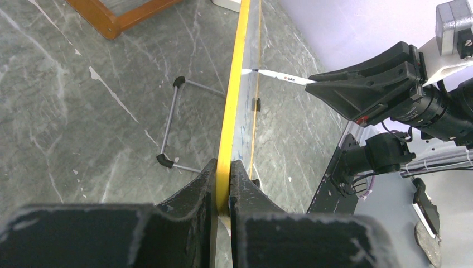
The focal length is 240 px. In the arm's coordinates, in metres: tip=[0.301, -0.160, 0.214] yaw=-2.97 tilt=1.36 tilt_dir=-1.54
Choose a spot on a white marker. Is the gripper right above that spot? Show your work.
White marker: at (298, 81)
Going straight down, the gripper lands at: (137, 204)
Gap right in the image ~ 0.151 m
Gap up in the image ~ 0.166 m
Image right, in the arm's axes = (cos(yaw), sin(yaw)) = (cos(-2.97), sin(-2.97)) = (-0.985, -0.171)
Image up, in the arm's axes = (-sin(yaw), cos(yaw)) = (0.171, -0.985)
Move = gap right * image right + gap up * image up = 0.151 * (-0.985, -0.171) + 0.166 * (0.171, -0.985) = (-0.120, -0.189) m
Goal = tip + move = (0.301, -0.160) + (-0.120, -0.189) = (0.181, -0.349) m
Length of the move = sqrt((-0.120)**2 + (-0.189)**2) = 0.224 m
Lined up (within 0.02 m)? 0.224 >= 0.02, so no
